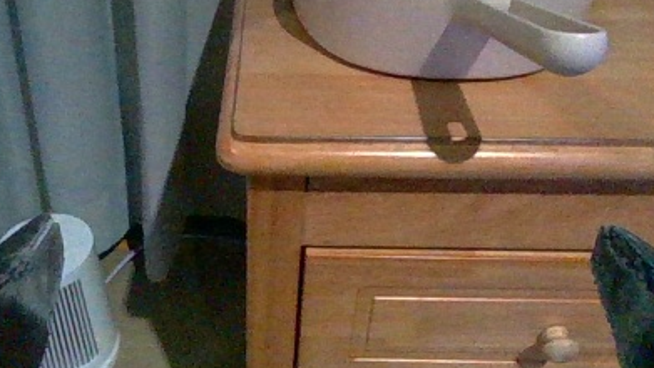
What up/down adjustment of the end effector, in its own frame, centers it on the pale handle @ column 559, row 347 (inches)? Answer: 12.5 inches down
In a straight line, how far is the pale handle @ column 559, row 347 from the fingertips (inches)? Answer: about 17.6 inches
